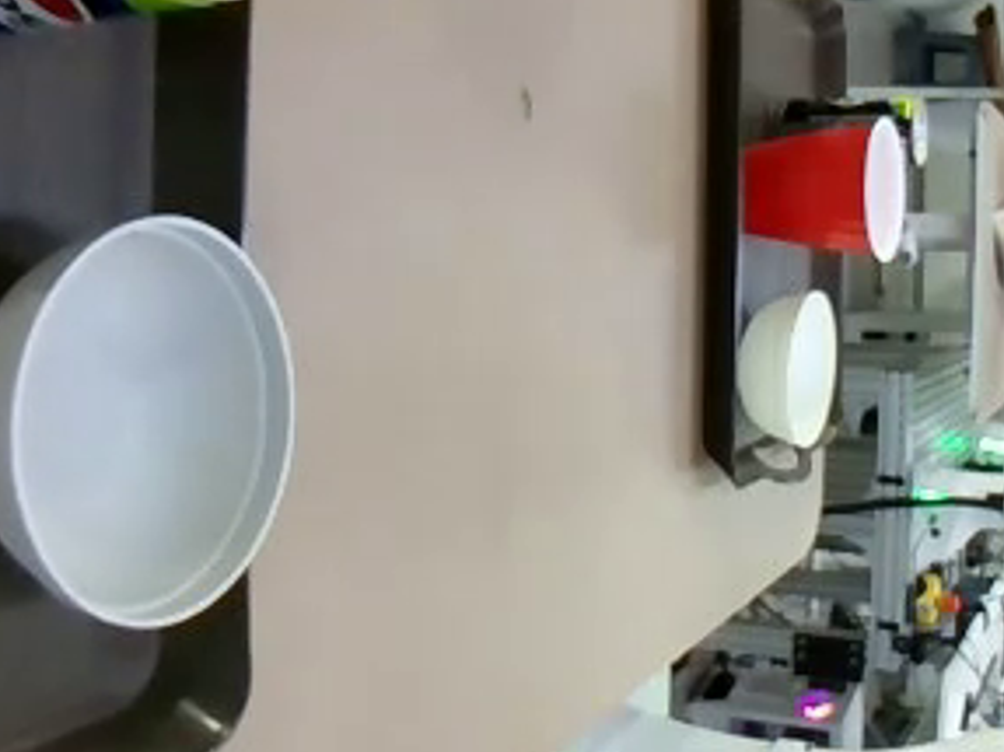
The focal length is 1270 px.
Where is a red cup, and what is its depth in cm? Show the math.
Position in the image: (823, 190)
Edges: (743, 188), (904, 188)
Size in pixels = 904 - 743 = 161 px
Actual size ~ 11.4 cm
Distance from the camera = focal length * actual size / size in pixels = 1270 * 11.4 / 161 = 89.9 cm
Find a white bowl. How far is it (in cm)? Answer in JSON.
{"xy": [134, 365], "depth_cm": 36.5}
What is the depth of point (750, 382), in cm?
87.8
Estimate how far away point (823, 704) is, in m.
3.063
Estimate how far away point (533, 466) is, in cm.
65.3
